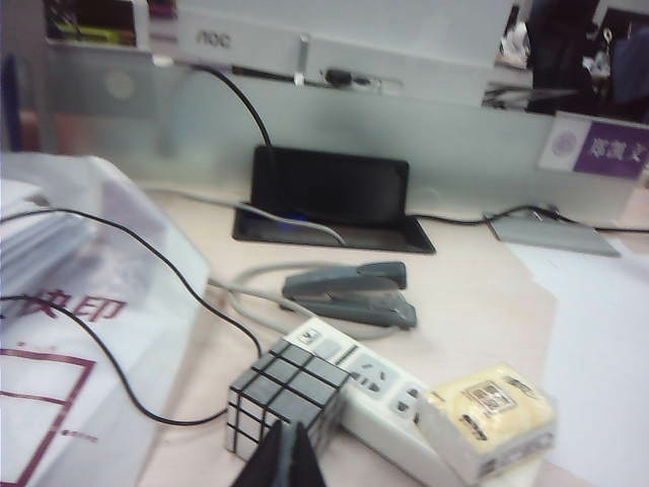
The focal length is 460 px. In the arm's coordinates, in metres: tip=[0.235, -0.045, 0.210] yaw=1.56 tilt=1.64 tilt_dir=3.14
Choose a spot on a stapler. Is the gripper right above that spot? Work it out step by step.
Stapler: at (350, 293)
Going straight down, the gripper lands: below the picture
Offset right in the picture ≈ 0.039 m
Offset up in the picture ≈ 0.310 m
Picture right, in the arm's axes = (cos(yaw), sin(yaw)) = (cos(1.56), sin(1.56)) = (0.011, 1.000)
Picture up, in the arm's axes = (-sin(yaw), cos(yaw)) = (-1.000, 0.011)
Move = offset right · picture right + offset up · picture up = 0.039 · (0.011, 1.000) + 0.310 · (-1.000, 0.011) = (-0.310, 0.042) m
Target = tip + move = (0.235, -0.045) + (-0.310, 0.042) = (-0.075, -0.003) m
Length of the move = √((-0.310)² + 0.042²) = 0.313 m
Lined up (within 0.02 m)? 0.313 ≥ 0.02, so no
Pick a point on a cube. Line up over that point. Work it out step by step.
Cube: at (291, 386)
Going straight down, the gripper lands: below the picture
Offset right in the picture ≈ -0.006 m
Offset up in the picture ≈ 0.155 m
Picture right, in the arm's axes = (cos(yaw), sin(yaw)) = (cos(1.56), sin(1.56)) = (0.011, 1.000)
Picture up, in the arm's axes = (-sin(yaw), cos(yaw)) = (-1.000, 0.011)
Move = offset right · picture right + offset up · picture up = -0.006 · (0.011, 1.000) + 0.155 · (-1.000, 0.011) = (-0.155, -0.004) m
Target = tip + move = (0.235, -0.045) + (-0.155, -0.004) = (0.080, -0.049) m
Length of the move = √((-0.155)² + (-0.004)²) = 0.155 m
Lined up before the move (within 0.02 m)? 0.155 ≥ 0.02, so no
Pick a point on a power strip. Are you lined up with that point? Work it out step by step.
Power strip: at (381, 393)
Going straight down, the gripper lands: below the picture
Offset right in the picture ≈ 0.057 m
Offset up in the picture ≈ 0.181 m
Picture right, in the arm's axes = (cos(yaw), sin(yaw)) = (cos(1.56), sin(1.56)) = (0.011, 1.000)
Picture up, in the arm's axes = (-sin(yaw), cos(yaw)) = (-1.000, 0.011)
Move = offset right · picture right + offset up · picture up = 0.057 · (0.011, 1.000) + 0.181 · (-1.000, 0.011) = (-0.180, 0.059) m
Target = tip + move = (0.235, -0.045) + (-0.180, 0.059) = (0.055, 0.014) m
Length of the move = √((-0.180)² + 0.059²) = 0.189 m
Lined up (within 0.02 m)? 0.189 ≥ 0.02, so no
